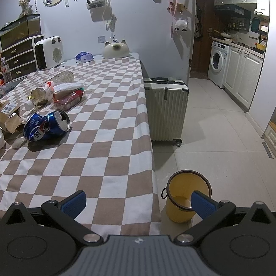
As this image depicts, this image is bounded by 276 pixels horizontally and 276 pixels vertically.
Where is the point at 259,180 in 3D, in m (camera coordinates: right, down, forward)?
(1.068, 0.336, 1.046)

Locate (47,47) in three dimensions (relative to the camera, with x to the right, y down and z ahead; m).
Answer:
(-0.565, -0.598, 0.770)

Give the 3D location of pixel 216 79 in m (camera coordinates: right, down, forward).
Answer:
(1.450, -1.139, 2.555)

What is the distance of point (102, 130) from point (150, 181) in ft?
0.537

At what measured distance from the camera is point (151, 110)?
115.7cm

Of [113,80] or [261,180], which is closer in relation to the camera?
[113,80]

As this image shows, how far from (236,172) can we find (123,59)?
120.6 centimetres

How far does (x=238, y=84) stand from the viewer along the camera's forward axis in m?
1.932

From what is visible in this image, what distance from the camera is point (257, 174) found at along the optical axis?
1100mm

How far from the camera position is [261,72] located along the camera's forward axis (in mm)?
1350

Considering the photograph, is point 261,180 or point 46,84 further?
point 261,180

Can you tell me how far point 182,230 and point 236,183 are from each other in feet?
2.000

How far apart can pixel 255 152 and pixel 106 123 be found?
5.275 feet

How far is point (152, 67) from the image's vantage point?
3.808ft

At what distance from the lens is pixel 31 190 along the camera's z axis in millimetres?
211

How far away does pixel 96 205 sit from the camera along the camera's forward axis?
0.650ft

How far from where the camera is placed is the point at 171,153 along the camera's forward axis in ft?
4.293

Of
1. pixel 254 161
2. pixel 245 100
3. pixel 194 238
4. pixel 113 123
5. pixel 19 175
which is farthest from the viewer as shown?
pixel 245 100

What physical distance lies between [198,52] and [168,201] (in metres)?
3.107

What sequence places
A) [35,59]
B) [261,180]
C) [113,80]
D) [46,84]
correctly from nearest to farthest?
[46,84], [113,80], [35,59], [261,180]

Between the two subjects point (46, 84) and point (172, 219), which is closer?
point (46, 84)

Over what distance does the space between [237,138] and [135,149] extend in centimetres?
158.5

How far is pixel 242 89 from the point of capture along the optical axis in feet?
6.096
